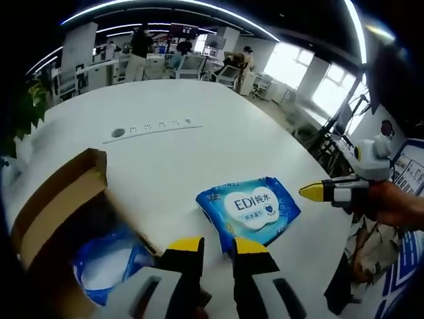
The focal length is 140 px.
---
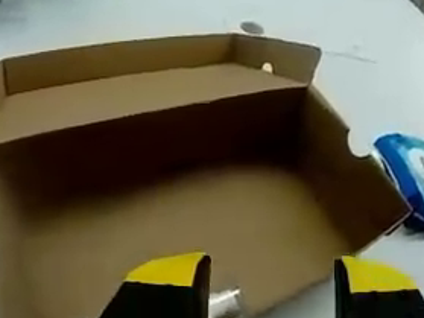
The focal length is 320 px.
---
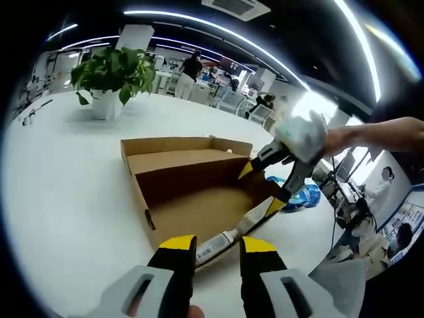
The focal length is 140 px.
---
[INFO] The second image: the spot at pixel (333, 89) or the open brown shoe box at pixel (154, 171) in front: the open brown shoe box at pixel (154, 171)
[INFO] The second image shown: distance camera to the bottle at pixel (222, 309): 0.216 m
